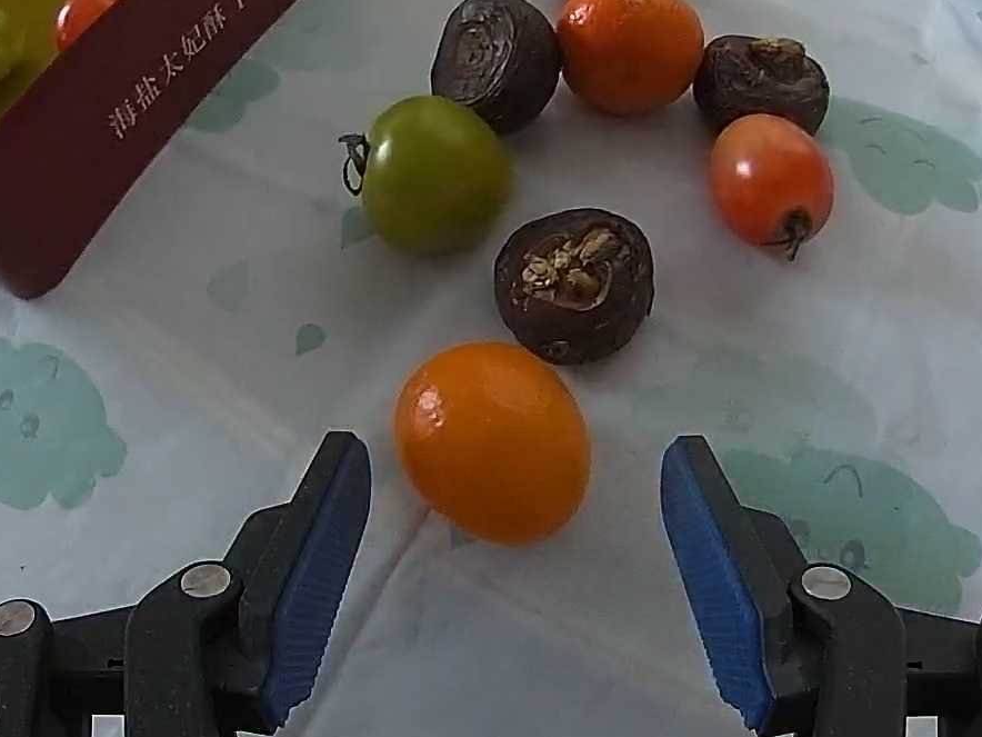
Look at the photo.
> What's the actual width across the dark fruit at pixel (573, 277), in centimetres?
3.4cm
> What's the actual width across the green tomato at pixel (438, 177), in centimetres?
3.4cm
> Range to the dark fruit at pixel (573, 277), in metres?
0.141m
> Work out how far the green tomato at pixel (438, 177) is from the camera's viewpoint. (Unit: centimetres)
14.8cm
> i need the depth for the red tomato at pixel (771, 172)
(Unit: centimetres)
14.8cm
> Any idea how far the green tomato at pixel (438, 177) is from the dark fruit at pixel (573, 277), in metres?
0.037m
